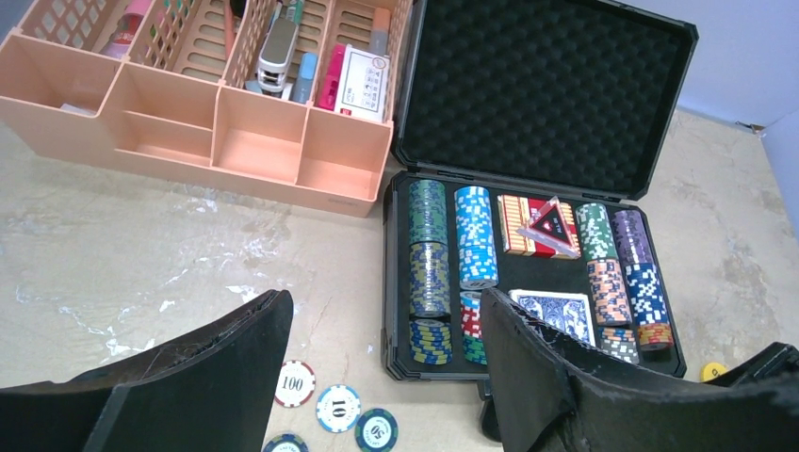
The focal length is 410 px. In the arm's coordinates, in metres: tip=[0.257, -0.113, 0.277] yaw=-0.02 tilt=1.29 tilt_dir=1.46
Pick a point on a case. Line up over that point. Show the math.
Case: at (542, 80)
Where the gripper would land: (315, 374)
Error right in the picture ≈ 0.211 m
Error up in the picture ≈ 0.308 m
Picture right, in the arm's axes = (cos(yaw), sin(yaw)) = (cos(-0.02), sin(-0.02)) = (1.000, -0.020)
Picture up, in the arm's axes = (-sin(yaw), cos(yaw)) = (0.020, 1.000)
Move = error right * picture right + error up * picture up = 0.211 * (1.000, -0.020) + 0.308 * (0.020, 1.000) = (0.217, 0.304) m
Goal = tip + move = (0.257, -0.113) + (0.217, 0.304) = (0.474, 0.191) m
Distance to move = sqrt(0.217^2 + 0.304^2) = 0.374 m
Lined up to begin with (within 0.02 m)? 0.374 >= 0.02, so no
